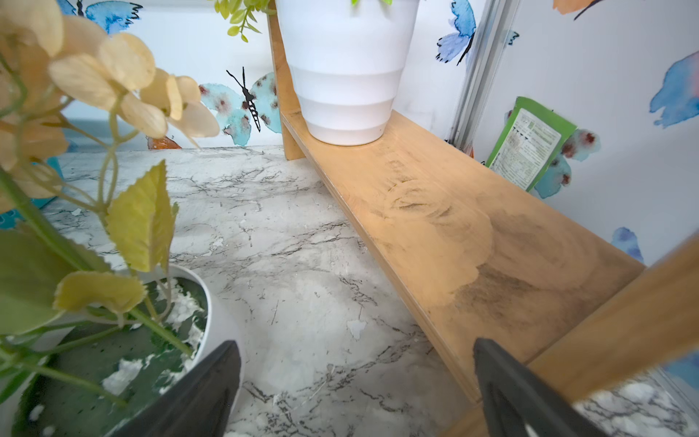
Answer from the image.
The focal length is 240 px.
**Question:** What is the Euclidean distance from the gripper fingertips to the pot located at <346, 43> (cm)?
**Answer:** 20.3 centimeters

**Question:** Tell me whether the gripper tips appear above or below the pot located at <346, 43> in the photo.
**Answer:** below

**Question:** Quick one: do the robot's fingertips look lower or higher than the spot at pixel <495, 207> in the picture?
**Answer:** lower

